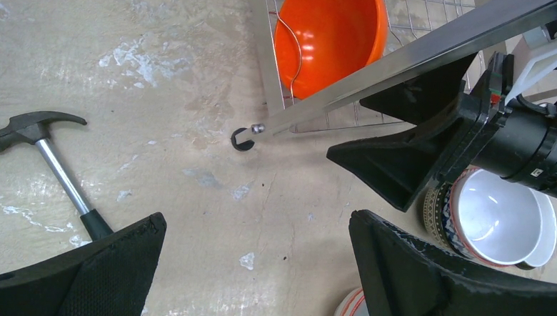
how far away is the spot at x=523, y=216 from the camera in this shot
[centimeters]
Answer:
37 centimeters or so.
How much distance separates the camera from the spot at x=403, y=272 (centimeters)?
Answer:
Roughly 10 centimeters.
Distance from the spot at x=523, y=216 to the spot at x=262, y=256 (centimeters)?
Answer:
Just about 32 centimeters.
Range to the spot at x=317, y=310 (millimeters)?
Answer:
Somewhere near 339 millimeters.
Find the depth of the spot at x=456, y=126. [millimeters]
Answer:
Roughly 183 millimeters.
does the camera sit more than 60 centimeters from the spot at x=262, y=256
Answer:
no
